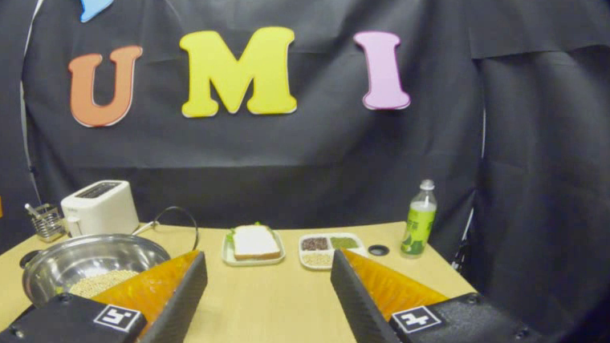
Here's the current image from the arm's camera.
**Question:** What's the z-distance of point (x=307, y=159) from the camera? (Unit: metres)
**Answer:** 0.85 m.

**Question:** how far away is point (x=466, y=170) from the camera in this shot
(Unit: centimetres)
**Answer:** 96 cm.

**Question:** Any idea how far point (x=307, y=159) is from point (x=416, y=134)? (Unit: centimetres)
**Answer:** 44 cm.

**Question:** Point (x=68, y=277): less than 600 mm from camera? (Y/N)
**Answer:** Y.

